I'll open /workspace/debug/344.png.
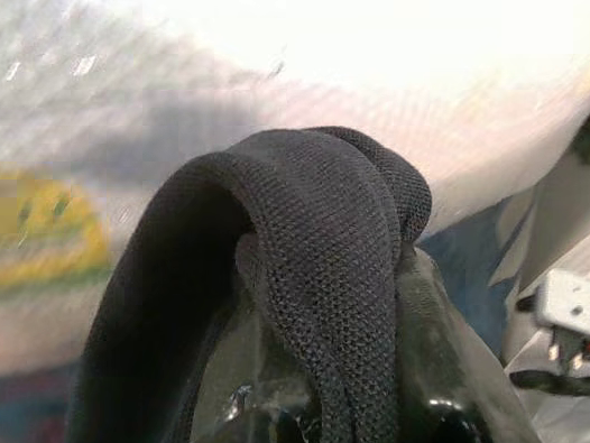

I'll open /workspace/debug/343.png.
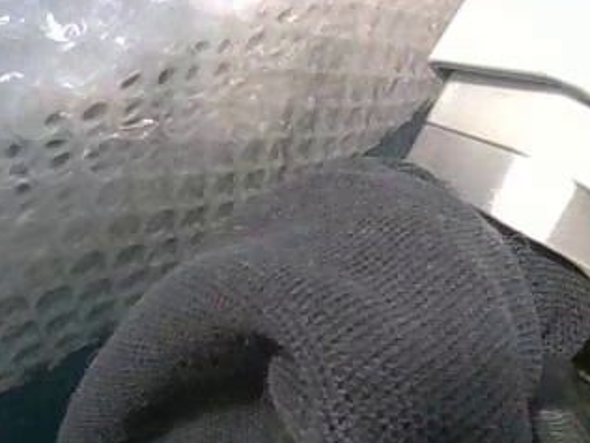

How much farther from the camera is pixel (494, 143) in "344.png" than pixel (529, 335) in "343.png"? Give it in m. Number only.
0.232

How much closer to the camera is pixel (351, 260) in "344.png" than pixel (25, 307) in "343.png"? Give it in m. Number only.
0.088

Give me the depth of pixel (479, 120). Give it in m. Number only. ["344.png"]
0.279

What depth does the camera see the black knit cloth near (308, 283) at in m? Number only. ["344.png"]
0.060

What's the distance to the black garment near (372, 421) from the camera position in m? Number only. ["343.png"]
0.060

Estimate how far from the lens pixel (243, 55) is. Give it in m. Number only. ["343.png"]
0.147

